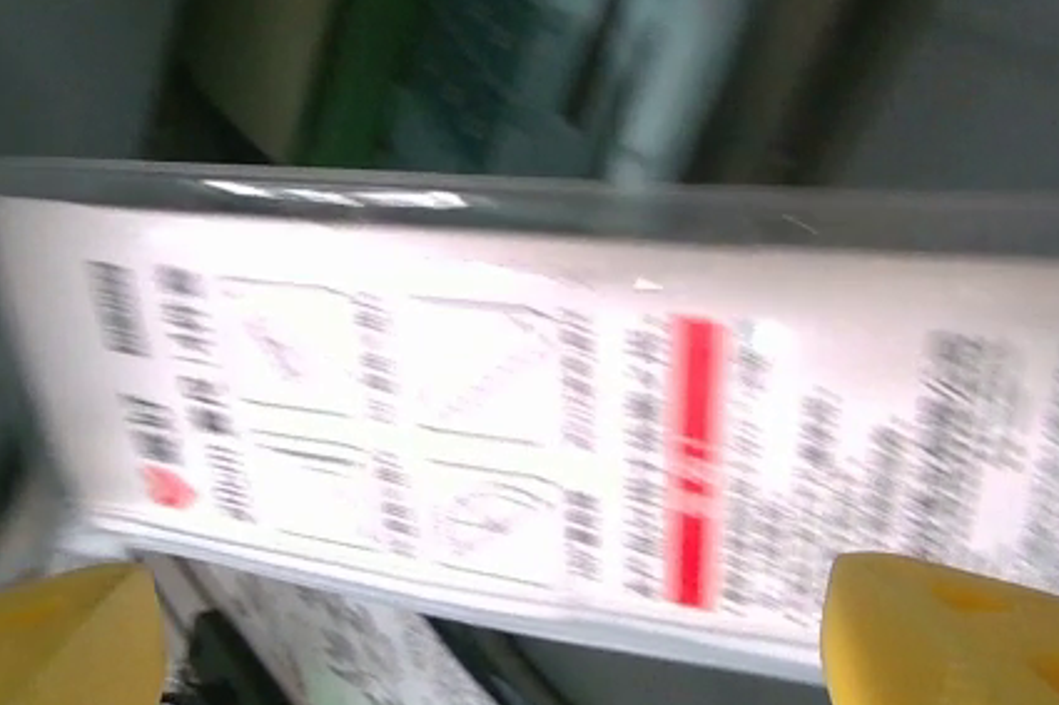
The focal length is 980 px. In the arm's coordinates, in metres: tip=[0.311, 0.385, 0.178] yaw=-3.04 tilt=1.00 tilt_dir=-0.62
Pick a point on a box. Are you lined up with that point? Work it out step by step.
Box: pixel (624, 422)
Going straight down, the gripper lands at: (849, 527)
Offset right in the picture ≈ -0.024 m
Offset up in the picture ≈ 0.014 m
Picture right, in the arm's axes = (cos(yaw), sin(yaw)) = (cos(-3.04), sin(-3.04)) = (-0.995, -0.101)
Picture up, in the arm's axes = (-sin(yaw), cos(yaw)) = (0.101, -0.995)
Move = offset right · picture right + offset up · picture up = -0.024 · (-0.995, -0.101) + 0.014 · (0.101, -0.995) = (0.025, -0.012) m
Target = tip + move = (0.311, 0.385) + (0.025, -0.012) = (0.336, 0.373) m
Distance to move = √(0.025² + (-0.012)²) = 0.028 m
Lined up (within 0.02 m)? 0.028 ≥ 0.02, so no
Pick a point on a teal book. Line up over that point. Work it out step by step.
Teal book: pixel (549, 36)
Going straight down, the gripper lands at: (849, 527)
Offset right in the picture ≈ -0.055 m
Offset up in the picture ≈ 0.087 m
Picture right, in the arm's axes = (cos(yaw), sin(yaw)) = (cos(-3.04), sin(-3.04)) = (-0.995, -0.101)
Picture up, in the arm's axes = (-sin(yaw), cos(yaw)) = (0.101, -0.995)
Move = offset right · picture right + offset up · picture up = -0.055 · (-0.995, -0.101) + 0.087 · (0.101, -0.995) = (0.064, -0.081) m
Target = tip + move = (0.311, 0.385) + (0.064, -0.081) = (0.375, 0.304) m
Distance to move = √(0.064² + (-0.081)²) = 0.103 m
Already lined up (within 0.02 m)? 0.103 ≥ 0.02, so no
